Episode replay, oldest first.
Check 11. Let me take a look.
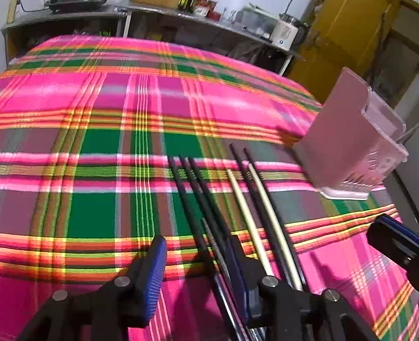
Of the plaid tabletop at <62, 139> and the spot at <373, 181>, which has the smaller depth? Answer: plaid tabletop at <62, 139>
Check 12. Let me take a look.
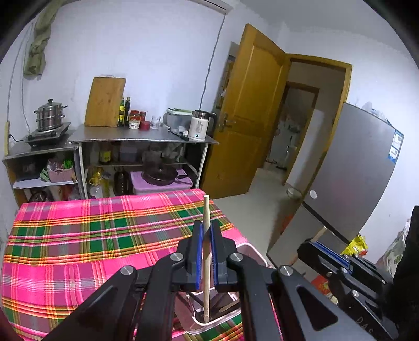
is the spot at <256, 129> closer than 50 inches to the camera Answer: no
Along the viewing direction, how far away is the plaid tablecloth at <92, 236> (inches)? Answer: 12.6
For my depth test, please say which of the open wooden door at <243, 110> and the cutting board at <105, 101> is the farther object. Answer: open wooden door
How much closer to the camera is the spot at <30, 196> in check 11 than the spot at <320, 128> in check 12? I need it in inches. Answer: 78.6
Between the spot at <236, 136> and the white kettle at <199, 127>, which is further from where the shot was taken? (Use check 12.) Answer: spot at <236, 136>
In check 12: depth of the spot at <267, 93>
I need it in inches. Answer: 57.5
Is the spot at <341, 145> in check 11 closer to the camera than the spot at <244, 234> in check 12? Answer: yes
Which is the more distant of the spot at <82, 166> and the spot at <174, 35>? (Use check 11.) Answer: spot at <174, 35>
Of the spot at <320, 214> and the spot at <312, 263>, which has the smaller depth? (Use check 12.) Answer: spot at <312, 263>
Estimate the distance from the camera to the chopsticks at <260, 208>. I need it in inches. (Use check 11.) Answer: 7.2
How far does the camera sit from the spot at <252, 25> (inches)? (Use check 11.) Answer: 46.7
